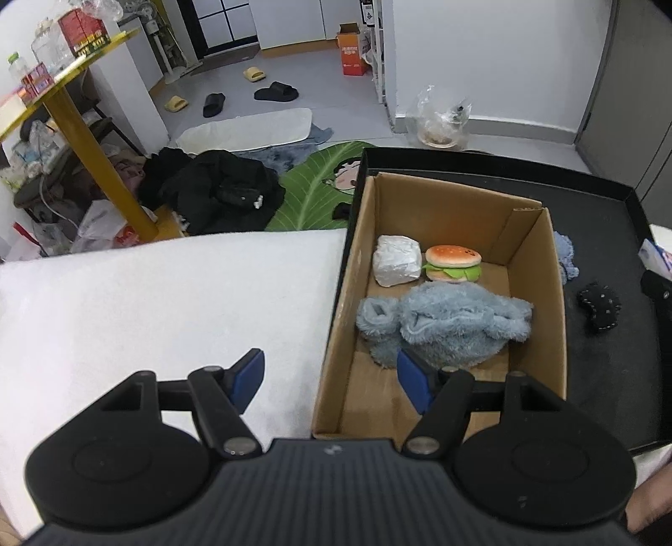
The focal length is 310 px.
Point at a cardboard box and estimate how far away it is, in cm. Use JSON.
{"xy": [357, 269], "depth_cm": 20.1}
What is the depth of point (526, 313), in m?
0.19
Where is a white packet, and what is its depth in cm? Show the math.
Location: (397, 261)
Opposite edges: (396, 285), (398, 235)
Size in pixels = √((398 − 396)² + (285 − 235)²) = 50 px
Real size ≈ 4.3 cm
Depth = focal length × real size / size in pixels = 310 × 4.3 / 50 = 26.7 cm
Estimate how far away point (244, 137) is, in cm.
117.6
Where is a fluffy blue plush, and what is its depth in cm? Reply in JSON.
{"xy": [445, 324], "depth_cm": 18.0}
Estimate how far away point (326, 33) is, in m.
1.58
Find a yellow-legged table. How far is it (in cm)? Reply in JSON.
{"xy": [84, 139], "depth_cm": 55.2}
